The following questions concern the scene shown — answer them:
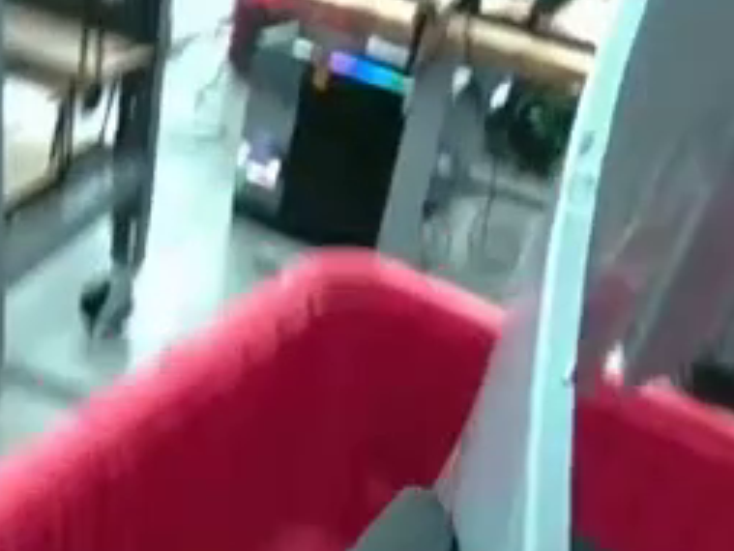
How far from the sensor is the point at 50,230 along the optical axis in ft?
5.625

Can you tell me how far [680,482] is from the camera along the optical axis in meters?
0.473

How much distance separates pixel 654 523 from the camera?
1.598 ft

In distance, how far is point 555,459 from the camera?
0.224 feet

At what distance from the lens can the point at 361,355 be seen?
545 millimetres

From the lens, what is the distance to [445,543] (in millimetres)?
83

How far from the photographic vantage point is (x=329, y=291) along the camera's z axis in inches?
20.43

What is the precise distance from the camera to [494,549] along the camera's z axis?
6.9cm
